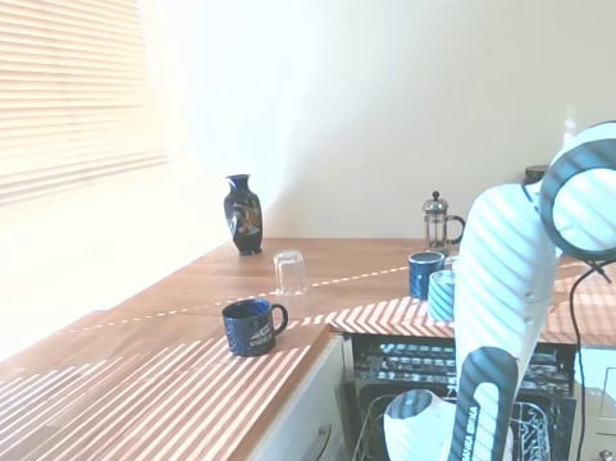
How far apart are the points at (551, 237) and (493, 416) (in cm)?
21.2
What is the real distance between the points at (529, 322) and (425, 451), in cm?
24.3
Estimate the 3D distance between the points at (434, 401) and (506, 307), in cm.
19.8
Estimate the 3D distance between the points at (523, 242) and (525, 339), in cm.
11.2
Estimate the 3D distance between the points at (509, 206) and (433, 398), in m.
0.30
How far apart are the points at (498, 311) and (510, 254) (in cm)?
6.8
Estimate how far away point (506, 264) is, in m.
0.56
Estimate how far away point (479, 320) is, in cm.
58.6
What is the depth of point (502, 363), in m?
0.57
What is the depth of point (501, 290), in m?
0.58
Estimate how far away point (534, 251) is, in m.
0.55
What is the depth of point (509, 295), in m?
0.57
